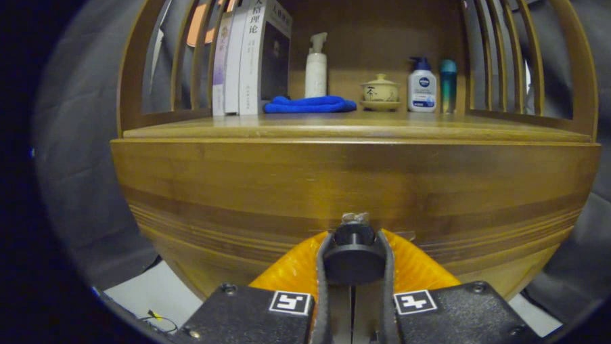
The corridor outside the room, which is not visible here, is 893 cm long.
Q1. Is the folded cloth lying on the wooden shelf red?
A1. No, the cloth on the wooden shelf is blue.

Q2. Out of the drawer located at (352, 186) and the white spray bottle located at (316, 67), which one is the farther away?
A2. the white spray bottle

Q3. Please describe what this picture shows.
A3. The picture shows a gripper with orange fingers facing a wooden piece of furniture on which books, a cloth, a lidded cup and several bottles are placed.

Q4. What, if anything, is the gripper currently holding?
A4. The gripper does not appear to be holding any object.

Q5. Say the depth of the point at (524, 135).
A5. 0.088 m

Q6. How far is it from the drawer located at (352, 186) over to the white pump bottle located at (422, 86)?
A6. 0.373 m

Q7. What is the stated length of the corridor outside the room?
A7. 893 cm

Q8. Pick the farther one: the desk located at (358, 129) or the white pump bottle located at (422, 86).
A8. the white pump bottle

